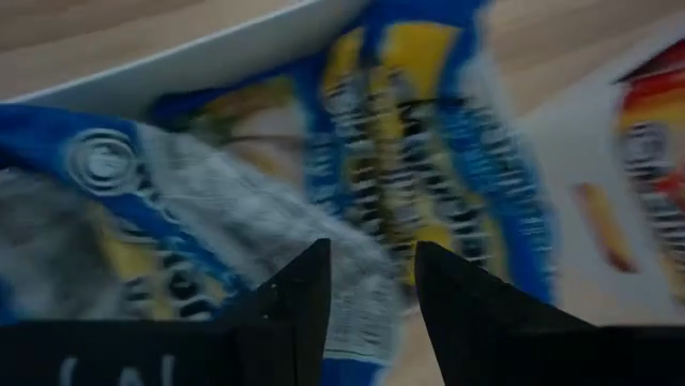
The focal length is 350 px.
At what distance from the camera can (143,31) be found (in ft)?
0.573

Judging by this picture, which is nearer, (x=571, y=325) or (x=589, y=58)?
(x=571, y=325)

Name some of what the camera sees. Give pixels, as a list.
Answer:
- blue-and-yellow packet (407, 161)

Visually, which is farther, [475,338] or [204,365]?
[475,338]

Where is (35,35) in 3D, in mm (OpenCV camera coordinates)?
(-146, -76, 162)

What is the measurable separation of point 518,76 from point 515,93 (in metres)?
0.012

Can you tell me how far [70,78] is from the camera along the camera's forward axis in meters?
0.167

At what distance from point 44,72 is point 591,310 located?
385mm

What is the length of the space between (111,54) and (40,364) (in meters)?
0.184

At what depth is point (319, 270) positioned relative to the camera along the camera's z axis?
0.272ft

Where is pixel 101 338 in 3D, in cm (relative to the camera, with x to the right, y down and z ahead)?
(-2.4, 1.4, 3.4)

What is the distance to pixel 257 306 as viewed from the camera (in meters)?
0.064

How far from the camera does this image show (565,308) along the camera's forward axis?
0.862 ft

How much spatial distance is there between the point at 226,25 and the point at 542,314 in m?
0.195

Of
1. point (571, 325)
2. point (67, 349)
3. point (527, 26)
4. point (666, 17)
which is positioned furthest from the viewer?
point (666, 17)

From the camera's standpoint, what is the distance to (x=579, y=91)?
0.839 ft

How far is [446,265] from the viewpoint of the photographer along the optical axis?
0.276 ft

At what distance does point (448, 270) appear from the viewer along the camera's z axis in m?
0.081
